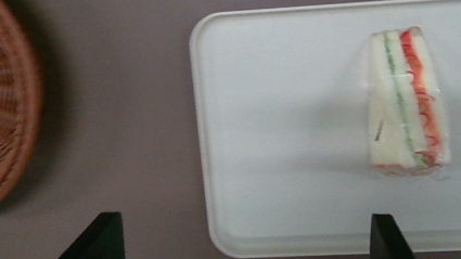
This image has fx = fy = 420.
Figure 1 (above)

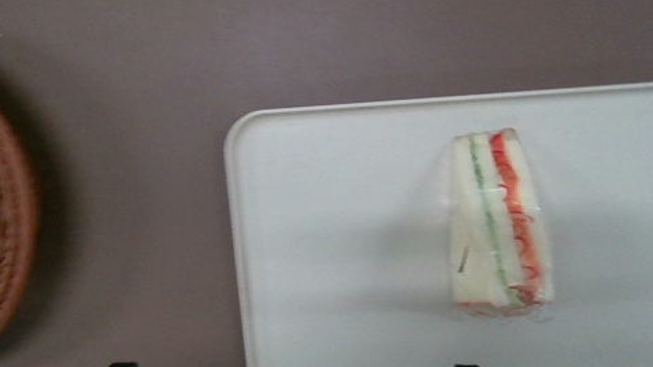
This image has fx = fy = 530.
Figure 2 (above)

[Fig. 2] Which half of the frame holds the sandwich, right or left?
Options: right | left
right

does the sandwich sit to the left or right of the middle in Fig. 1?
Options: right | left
right

